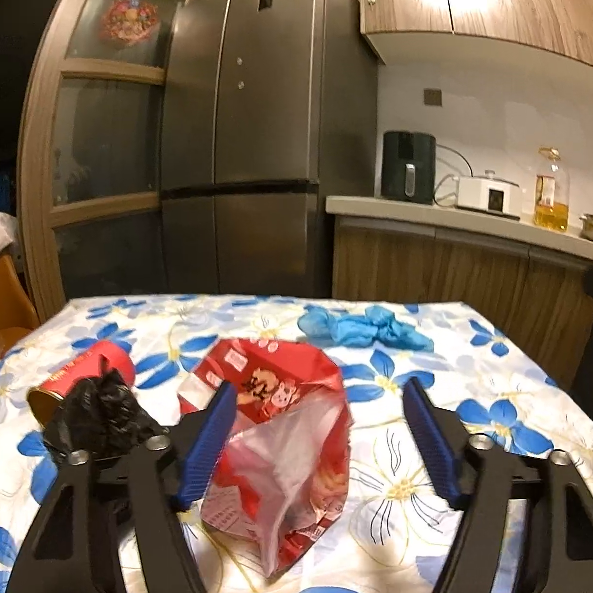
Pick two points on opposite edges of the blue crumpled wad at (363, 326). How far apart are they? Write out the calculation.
Physical size ~ 14.1 cm
Opposite edges: (297, 324), (416, 329)
Apparent size = sqrt((416 - 297)**2 + (329 - 324)**2) = 119 px
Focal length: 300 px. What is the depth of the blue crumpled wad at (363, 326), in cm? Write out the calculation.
Depth = focal length * physical size / apparent size = 300 * 14.1 / 119 = 35.5 cm
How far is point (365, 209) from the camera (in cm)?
85.3
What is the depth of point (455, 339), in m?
0.39
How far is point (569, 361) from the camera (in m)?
0.71
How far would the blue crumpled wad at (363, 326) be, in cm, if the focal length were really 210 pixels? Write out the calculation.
Depth = focal length * physical size / apparent size = 210 * 14.1 / 119 = 24.9 cm
